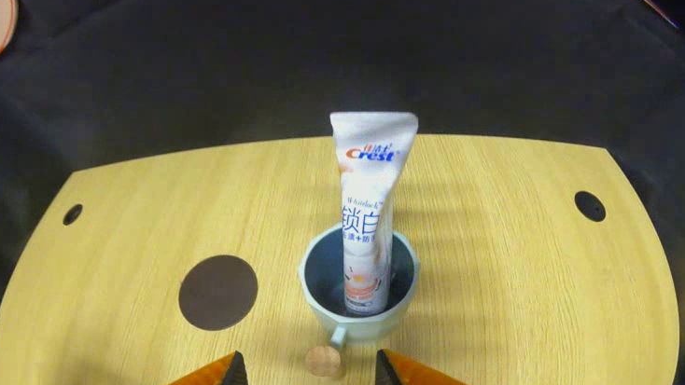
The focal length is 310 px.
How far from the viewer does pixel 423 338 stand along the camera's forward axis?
9.37 inches

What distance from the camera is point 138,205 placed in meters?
0.399

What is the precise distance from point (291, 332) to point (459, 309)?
166 millimetres

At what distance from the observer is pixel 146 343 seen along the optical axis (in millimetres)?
242

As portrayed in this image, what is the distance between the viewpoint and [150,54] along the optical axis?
0.278m

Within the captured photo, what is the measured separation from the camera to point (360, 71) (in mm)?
333

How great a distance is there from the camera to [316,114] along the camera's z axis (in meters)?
0.401

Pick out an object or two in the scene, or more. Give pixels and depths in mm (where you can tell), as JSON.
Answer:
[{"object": "rounded wooden handle", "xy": [322, 360]}, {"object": "coaster", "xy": [217, 293], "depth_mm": 288}, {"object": "toothpaste", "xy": [370, 208]}, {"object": "desk", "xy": [507, 295], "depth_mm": 257}, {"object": "cup", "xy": [360, 316]}]

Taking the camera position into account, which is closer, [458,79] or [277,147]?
[458,79]

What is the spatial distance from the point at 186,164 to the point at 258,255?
0.253m

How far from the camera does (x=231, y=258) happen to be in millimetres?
318

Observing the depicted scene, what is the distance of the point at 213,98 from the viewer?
36.1 cm

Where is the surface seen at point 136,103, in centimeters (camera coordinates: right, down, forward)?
(-29.2, -16.1, 34.7)

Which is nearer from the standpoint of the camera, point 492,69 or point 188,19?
point 188,19

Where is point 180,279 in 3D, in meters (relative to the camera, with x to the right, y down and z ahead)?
(-0.191, 0.114, 0.303)

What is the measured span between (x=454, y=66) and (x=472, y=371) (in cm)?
36.7

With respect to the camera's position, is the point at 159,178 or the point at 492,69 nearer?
the point at 492,69

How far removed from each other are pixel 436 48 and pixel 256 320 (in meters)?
0.387
